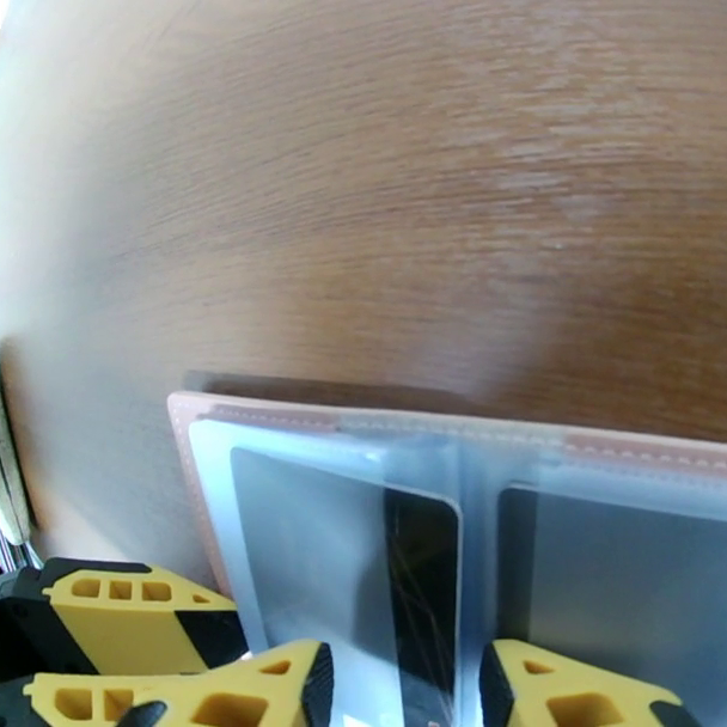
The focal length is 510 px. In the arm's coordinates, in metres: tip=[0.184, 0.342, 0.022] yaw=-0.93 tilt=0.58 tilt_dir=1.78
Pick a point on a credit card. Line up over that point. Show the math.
Credit card: pixel (420, 586)
Where the gripper would land: (432, 648)
Error right in the picture ~ 0.001 m
Error up in the picture ~ 0.019 m
Picture right, in the arm's axes = (cos(yaw), sin(yaw)) = (cos(-0.93), sin(-0.93)) = (0.598, -0.802)
Picture up, in the arm's axes = (-sin(yaw), cos(yaw)) = (0.802, 0.598)
Move = error right * picture right + error up * picture up = 0.001 * (0.598, -0.802) + 0.019 * (0.802, 0.598) = (0.016, 0.011) m
Goal = tip + move = (0.184, 0.342) + (0.016, 0.011) = (0.200, 0.353) m
Distance to move = sqrt(0.016**2 + 0.011**2) = 0.019 m
Lined up before moving (within 0.02 m)? 0.019 < 0.02, so yes
